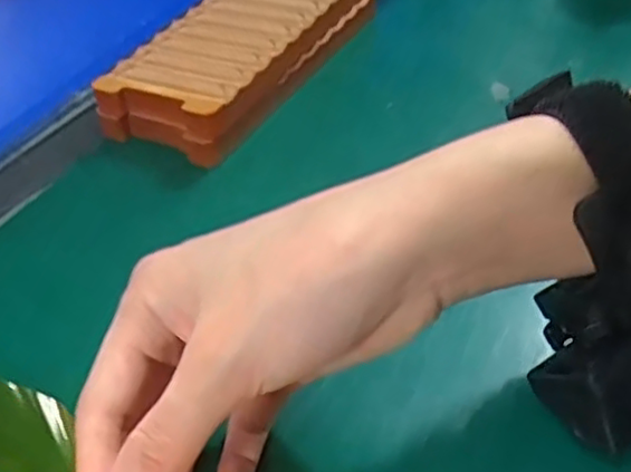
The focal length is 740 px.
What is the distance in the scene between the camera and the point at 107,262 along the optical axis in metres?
0.323

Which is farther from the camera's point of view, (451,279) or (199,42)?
(199,42)

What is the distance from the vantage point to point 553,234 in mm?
188

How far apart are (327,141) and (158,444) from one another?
0.229 meters

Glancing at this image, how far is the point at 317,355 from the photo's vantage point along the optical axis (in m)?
0.174

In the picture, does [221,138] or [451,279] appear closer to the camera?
[451,279]

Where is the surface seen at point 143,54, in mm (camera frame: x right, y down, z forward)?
(-90, -95, 387)

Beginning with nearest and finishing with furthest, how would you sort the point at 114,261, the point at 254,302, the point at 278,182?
the point at 254,302 → the point at 114,261 → the point at 278,182

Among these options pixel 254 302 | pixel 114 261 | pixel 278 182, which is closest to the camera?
pixel 254 302

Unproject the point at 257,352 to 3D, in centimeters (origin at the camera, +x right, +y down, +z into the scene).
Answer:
(-1.4, 2.7, 17.1)

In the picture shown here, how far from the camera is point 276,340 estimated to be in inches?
6.70

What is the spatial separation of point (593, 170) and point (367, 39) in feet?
0.934

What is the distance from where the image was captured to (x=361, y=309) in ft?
0.571

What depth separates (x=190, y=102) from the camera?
13.63 inches

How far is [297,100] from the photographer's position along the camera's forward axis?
1.271 feet

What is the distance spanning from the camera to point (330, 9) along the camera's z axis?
0.416m

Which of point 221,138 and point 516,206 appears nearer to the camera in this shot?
point 516,206

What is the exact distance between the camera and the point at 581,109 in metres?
0.189

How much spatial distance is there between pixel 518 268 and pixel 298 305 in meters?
0.064

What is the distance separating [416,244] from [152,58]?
0.828 feet

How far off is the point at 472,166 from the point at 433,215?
1.6cm

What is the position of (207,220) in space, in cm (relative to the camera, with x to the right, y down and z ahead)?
(-5.0, -0.7, 34.2)

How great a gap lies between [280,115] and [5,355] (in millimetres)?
178
